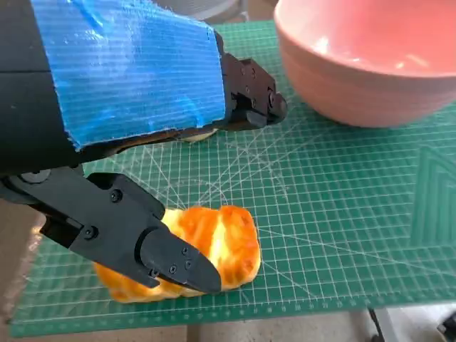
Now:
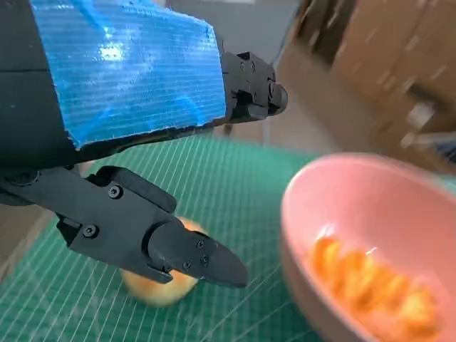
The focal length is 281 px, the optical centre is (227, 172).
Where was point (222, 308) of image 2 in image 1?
[252, 129]
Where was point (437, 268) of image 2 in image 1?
[434, 48]
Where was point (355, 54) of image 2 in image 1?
out of view
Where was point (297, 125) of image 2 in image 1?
hidden
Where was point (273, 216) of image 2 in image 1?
[279, 63]
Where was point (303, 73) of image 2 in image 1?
out of view
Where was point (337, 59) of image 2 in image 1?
out of view
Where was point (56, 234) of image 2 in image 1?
hidden
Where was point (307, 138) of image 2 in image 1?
hidden
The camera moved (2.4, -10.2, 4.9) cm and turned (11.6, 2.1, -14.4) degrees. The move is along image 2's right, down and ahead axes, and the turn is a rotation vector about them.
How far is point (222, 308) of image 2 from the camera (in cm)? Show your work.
In image 1: (252, 129)
Lens distortion: small
With the camera's turn undone = (252, 129) rotated by (-11.6, -2.1, 14.4) degrees = (244, 192)
Disparity in y = 192 - 308 = -116 px
Pixels from centre = 192 - 172 = 20 px
Depth = (focal length * move down - pixels from centre * move ahead) / disparity = (281 * (-10.2) - 20 * 4.9) / (-116) = (-2866.2 - 98) / (-116) = -2964.2 / (-116) = 25.6 cm
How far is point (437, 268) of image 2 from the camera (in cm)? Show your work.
In image 1: (434, 48)
Lens distortion: small
With the camera's turn undone = (434, 48) rotated by (-11.6, -2.1, 14.4) degrees = (425, 162)
Disparity in y = 162 - 268 = -106 px
Pixels from centre = 162 - 172 = -10 px
Depth = (focal length * move down - pixels from centre * move ahead) / disparity = (281 * (-10.2) - (-10) * 4.9) / (-106) = (-2866.2 - (-49)) / (-106) = -2817.2 / (-106) = 26.6 cm
